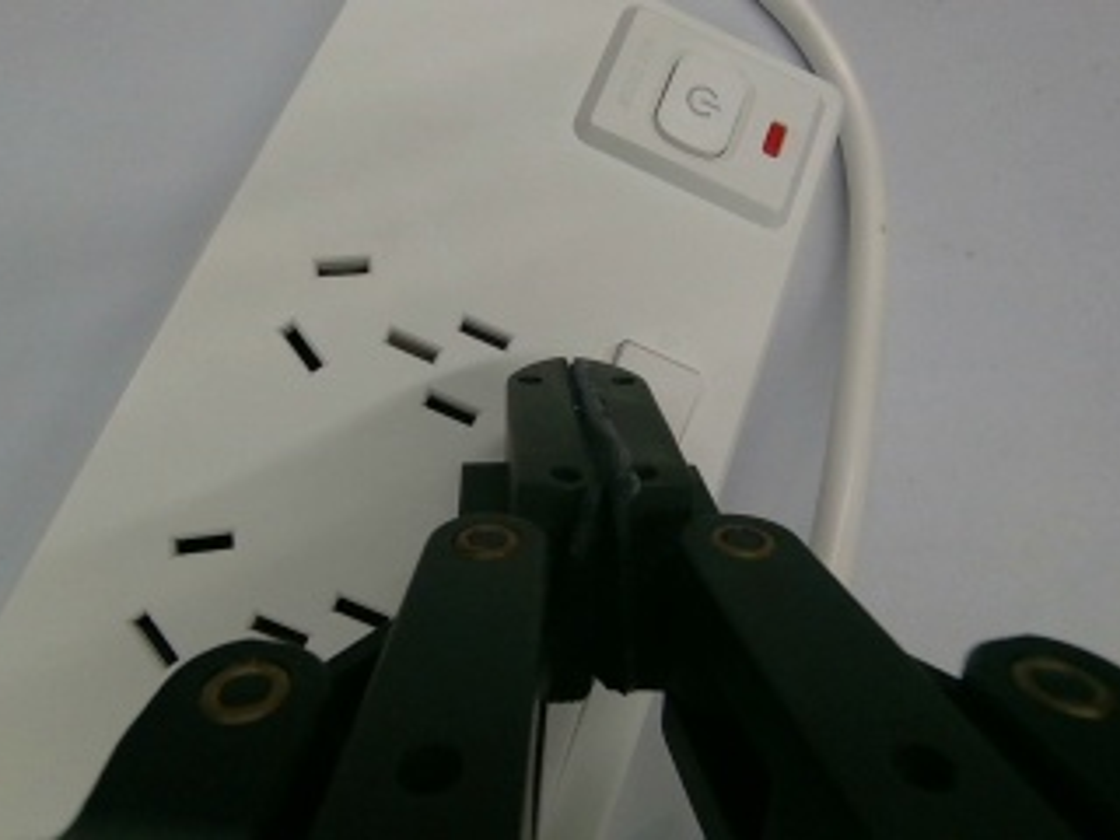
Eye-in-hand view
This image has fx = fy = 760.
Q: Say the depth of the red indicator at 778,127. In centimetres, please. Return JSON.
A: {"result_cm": 12.9}
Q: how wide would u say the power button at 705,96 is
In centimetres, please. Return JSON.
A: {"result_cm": 1.2}
